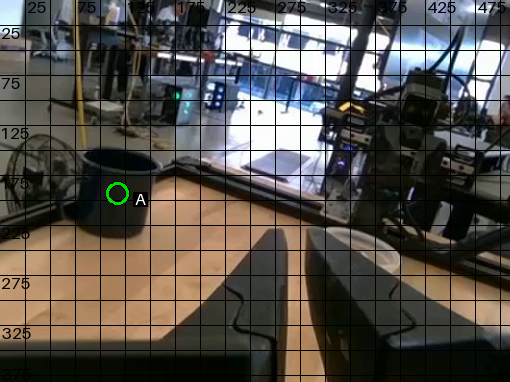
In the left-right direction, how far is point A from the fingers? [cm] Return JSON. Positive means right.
{"right_cm": -17.3}
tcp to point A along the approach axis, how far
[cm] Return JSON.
{"answer_cm": 38.0}
